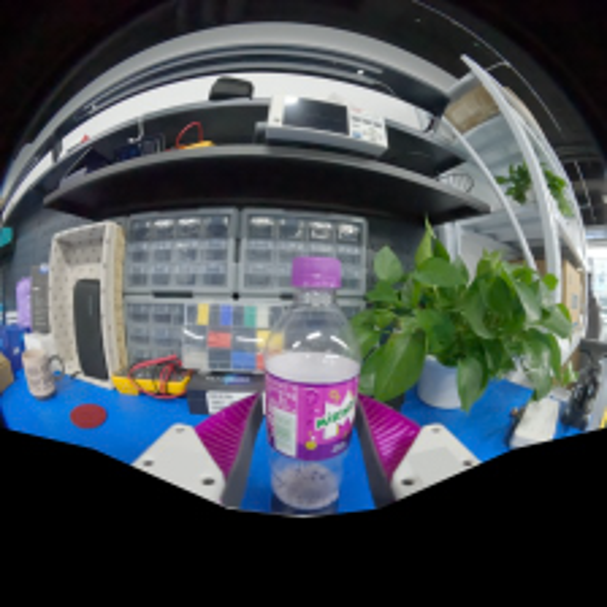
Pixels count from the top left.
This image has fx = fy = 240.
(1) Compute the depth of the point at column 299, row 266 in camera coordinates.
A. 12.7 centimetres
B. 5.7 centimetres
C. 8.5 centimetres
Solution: A
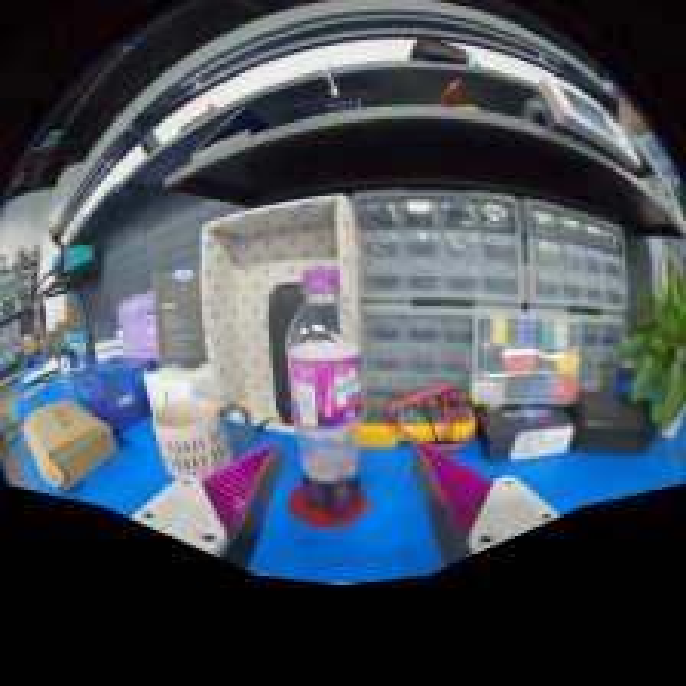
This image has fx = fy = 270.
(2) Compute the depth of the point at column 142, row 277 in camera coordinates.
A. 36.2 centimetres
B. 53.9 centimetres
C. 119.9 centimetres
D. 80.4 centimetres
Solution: D
